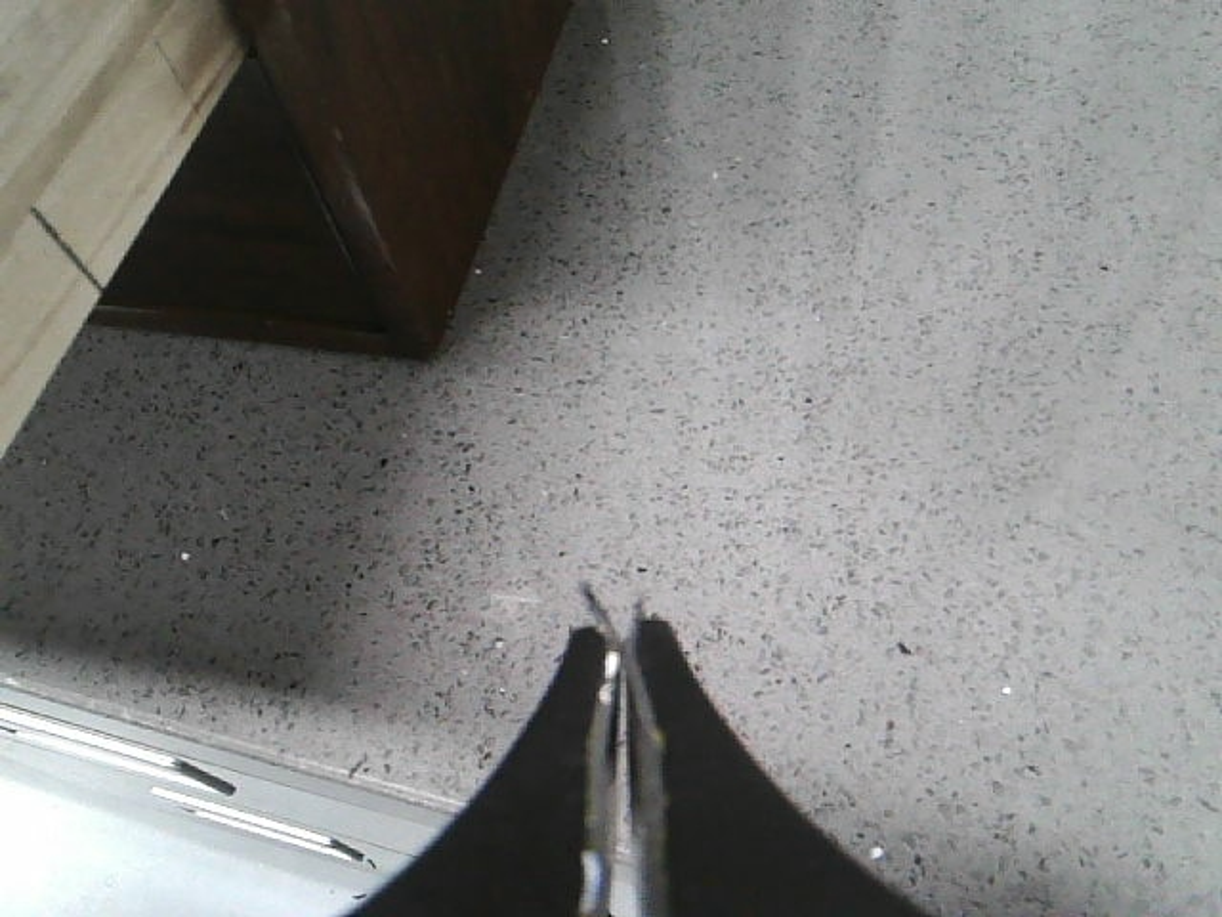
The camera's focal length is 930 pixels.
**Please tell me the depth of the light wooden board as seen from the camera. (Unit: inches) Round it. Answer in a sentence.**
The range from the camera to the light wooden board is 7 inches.

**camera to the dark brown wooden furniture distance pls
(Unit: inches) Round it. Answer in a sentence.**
The camera depth at the dark brown wooden furniture is 10 inches.

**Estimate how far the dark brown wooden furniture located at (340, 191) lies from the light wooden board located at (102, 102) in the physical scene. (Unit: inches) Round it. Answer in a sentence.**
The vector from the light wooden board located at (102, 102) to the dark brown wooden furniture located at (340, 191) has a length of 3 inches.

